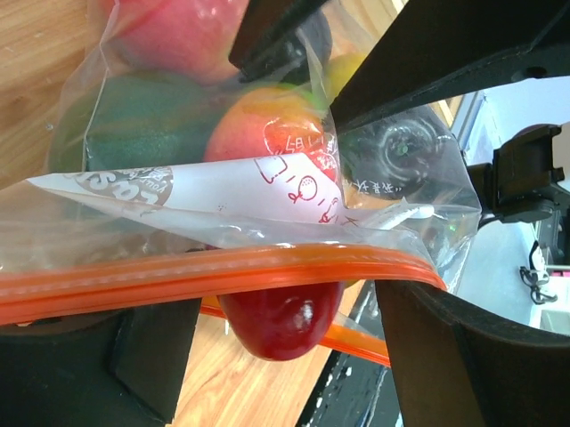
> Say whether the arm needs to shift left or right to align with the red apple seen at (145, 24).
left
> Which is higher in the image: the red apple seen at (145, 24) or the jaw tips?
the red apple seen at (145, 24)
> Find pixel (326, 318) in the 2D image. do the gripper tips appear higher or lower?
higher
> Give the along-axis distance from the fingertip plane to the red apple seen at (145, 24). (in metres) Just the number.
0.086
